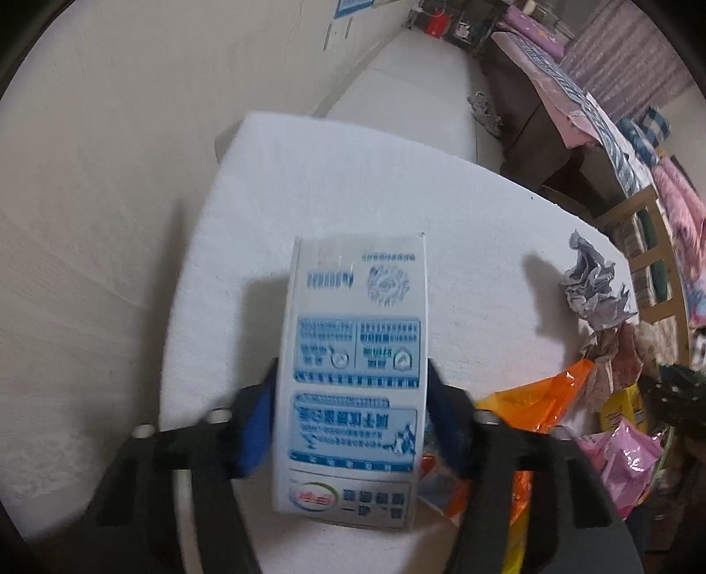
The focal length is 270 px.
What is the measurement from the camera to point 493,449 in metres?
0.060

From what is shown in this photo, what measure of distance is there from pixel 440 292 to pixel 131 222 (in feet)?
1.004

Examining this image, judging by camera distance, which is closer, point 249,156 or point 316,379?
point 316,379

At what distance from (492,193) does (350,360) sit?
18.3cm

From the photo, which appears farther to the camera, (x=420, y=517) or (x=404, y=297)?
(x=420, y=517)

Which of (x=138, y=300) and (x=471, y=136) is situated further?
(x=471, y=136)

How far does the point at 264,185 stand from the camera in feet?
0.459

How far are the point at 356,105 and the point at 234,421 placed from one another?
1.077 meters

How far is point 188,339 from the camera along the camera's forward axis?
11.0 centimetres

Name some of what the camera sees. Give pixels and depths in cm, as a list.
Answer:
- white table [463,229]: 16.6 cm
- white-and-blue milk carton [355,371]: 8.5 cm
- orange wrapper [547,397]: 11.4 cm

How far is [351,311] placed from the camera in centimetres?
9.1

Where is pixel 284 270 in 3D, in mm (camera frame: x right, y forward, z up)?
(-34, 130, 14)

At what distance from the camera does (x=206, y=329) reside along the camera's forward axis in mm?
113

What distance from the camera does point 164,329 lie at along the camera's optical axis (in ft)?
1.165

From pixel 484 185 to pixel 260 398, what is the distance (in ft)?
0.691

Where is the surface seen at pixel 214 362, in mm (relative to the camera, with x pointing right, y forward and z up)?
(-63, 111, -29)

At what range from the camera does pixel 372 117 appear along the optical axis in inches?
32.68

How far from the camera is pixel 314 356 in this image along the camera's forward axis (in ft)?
0.289
